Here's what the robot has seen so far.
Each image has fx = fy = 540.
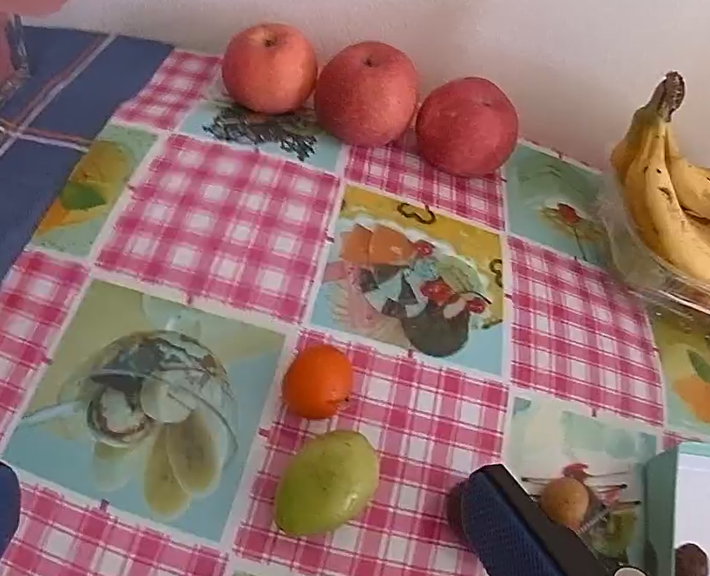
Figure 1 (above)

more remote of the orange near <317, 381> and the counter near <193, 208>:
The counter
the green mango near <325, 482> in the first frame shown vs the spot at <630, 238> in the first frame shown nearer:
The green mango near <325, 482> in the first frame shown
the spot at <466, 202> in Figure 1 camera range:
38.0 cm
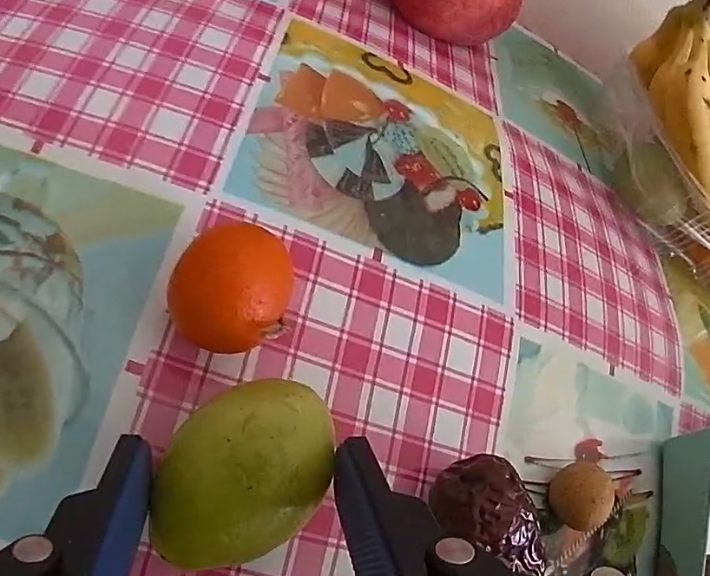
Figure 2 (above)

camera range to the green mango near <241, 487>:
10.2 cm
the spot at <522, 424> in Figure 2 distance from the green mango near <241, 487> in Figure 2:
12.1 cm
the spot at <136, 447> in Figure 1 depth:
22.4 cm
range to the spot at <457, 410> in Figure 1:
27.6 cm
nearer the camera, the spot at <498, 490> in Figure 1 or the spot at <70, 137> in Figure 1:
The spot at <498, 490> in Figure 1
